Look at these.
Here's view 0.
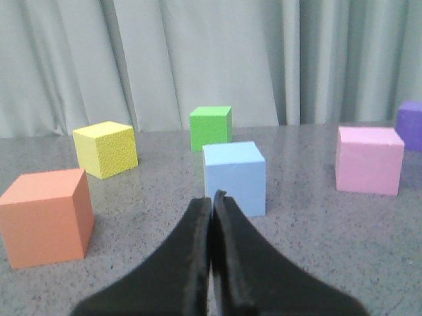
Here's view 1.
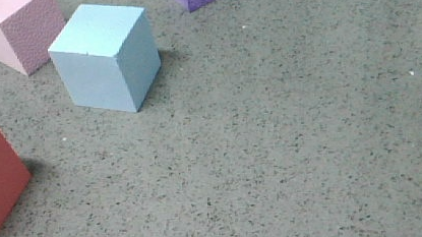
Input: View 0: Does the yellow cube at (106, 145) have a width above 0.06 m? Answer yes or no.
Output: Yes
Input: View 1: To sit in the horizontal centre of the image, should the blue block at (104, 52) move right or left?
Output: right
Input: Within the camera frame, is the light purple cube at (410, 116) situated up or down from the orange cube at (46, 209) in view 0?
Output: up
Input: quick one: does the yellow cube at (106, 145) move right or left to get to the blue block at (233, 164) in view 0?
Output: right
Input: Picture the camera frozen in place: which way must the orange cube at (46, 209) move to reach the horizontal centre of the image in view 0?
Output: right
